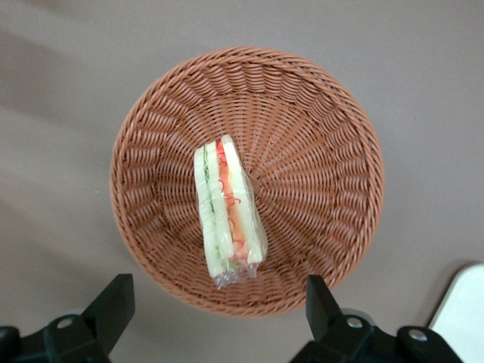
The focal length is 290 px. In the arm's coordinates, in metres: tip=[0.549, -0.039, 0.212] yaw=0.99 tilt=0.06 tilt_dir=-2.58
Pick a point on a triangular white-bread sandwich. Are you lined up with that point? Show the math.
Triangular white-bread sandwich: at (223, 212)
Where the gripper would land: (235, 228)
Gap right in the picture ~ -0.012 m
Gap up in the picture ~ 0.013 m
Picture right, in the arm's axes = (cos(yaw), sin(yaw)) = (cos(0.99), sin(0.99)) = (0.549, 0.836)
Picture up, in the arm's axes = (-sin(yaw), cos(yaw)) = (-0.836, 0.549)
Move = gap right * picture right + gap up * picture up = -0.012 * (0.549, 0.836) + 0.013 * (-0.836, 0.549) = (-0.017, -0.003) m
Goal = tip + move = (0.549, -0.039) + (-0.017, -0.003) = (0.532, -0.042) m
Length of the move = sqrt((-0.017)**2 + (-0.003)**2) = 0.017 m
Lined up (within 0.02 m)? 0.017 < 0.02, so yes
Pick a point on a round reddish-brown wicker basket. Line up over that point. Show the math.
Round reddish-brown wicker basket: at (317, 162)
Where the gripper would land: (235, 228)
Gap right in the picture ~ 0.089 m
Gap up in the picture ~ 0.054 m
Picture right, in the arm's axes = (cos(yaw), sin(yaw)) = (cos(0.99), sin(0.99)) = (0.549, 0.836)
Picture up, in the arm's axes = (-sin(yaw), cos(yaw)) = (-0.836, 0.549)
Move = gap right * picture right + gap up * picture up = 0.089 * (0.549, 0.836) + 0.054 * (-0.836, 0.549) = (0.004, 0.104) m
Goal = tip + move = (0.549, -0.039) + (0.004, 0.104) = (0.553, 0.065) m
Length of the move = sqrt(0.004**2 + 0.104**2) = 0.104 m
Lined up already (within 0.02 m)? 0.104 >= 0.02, so no
